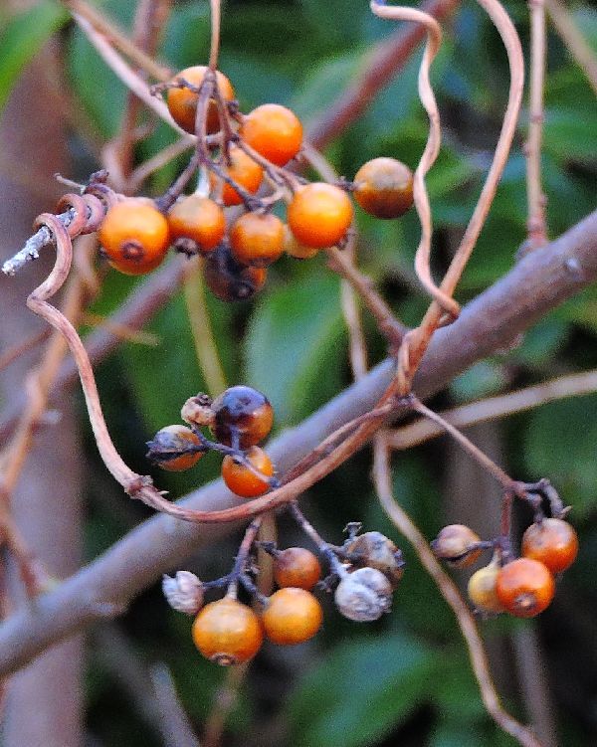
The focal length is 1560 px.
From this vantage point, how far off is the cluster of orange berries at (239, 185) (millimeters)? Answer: About 180 millimeters from the camera.
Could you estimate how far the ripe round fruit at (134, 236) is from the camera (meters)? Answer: Around 0.170 meters.
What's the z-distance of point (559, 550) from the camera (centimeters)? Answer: I'd estimate 18.0 centimeters.
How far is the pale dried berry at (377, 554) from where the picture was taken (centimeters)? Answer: Somewhere near 17.4 centimeters.
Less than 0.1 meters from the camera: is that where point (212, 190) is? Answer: no
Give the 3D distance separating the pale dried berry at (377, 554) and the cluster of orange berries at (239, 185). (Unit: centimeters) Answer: roughly 4.5 centimeters
